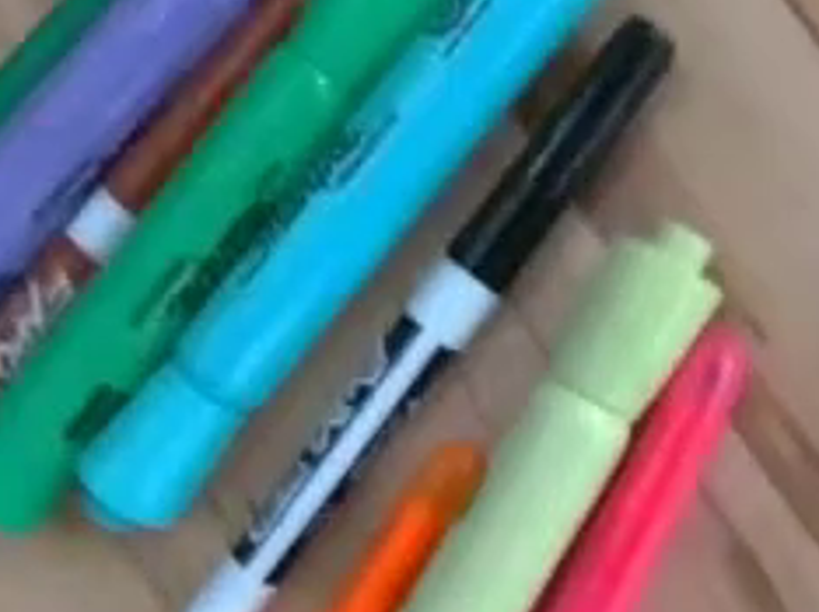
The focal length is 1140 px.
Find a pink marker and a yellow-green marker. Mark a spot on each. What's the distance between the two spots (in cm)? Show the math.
Pink marker: pixel (628, 561), depth ~ 17.4 cm
Yellow-green marker: pixel (558, 459), depth ~ 17.0 cm
Difference across the image ~ 1.9 cm
Depth difference = 17.4 - 17.0 = 0.4 cm
Distance = sqrt(difference across the image**2 + depth difference**2) = sqrt(1.9**2 + 0.4**2) = 1.9 cm
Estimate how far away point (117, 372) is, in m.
0.18
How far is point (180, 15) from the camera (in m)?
0.18
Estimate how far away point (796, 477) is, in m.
0.18
